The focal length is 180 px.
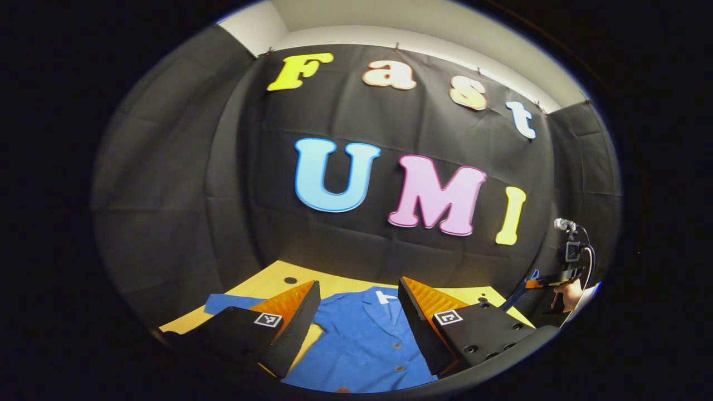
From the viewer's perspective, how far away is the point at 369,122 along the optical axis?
0.65 meters

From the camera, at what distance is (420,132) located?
62.3 cm

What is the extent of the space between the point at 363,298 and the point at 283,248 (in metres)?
0.46

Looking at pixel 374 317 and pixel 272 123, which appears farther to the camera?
pixel 272 123

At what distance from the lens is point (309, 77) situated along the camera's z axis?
62.8cm

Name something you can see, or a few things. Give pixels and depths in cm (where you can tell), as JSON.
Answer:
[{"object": "blue button-front garment", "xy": [362, 340], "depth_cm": 36.7}, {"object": "yellow table", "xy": [268, 287], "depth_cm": 55.3}, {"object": "lifted sleeve", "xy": [518, 293]}]

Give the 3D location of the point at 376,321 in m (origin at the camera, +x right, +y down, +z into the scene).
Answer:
(0.065, 0.428, 0.469)

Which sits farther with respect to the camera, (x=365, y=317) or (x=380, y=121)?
(x=380, y=121)

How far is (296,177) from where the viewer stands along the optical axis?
701 mm

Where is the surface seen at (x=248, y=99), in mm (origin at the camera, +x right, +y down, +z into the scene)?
(-564, -634, 643)

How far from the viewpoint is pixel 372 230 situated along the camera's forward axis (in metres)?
0.71

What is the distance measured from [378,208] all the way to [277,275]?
0.54m

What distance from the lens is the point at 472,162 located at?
2.000 ft

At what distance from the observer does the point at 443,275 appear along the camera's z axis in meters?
0.70

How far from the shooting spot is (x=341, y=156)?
0.68m

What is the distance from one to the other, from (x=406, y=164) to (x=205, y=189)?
0.93 meters

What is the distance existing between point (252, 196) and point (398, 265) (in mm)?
763
